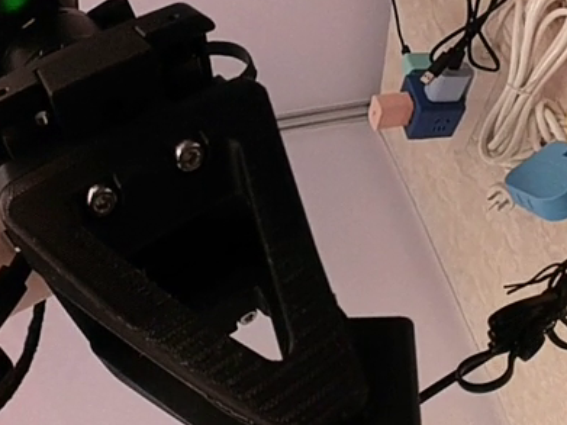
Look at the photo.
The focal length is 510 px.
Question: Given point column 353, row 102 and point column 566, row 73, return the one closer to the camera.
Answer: Point column 566, row 73 is the nearer one.

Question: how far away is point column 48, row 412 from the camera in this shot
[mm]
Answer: Maybe 735 mm.

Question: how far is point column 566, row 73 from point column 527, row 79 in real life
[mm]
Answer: My estimate is 50 mm.

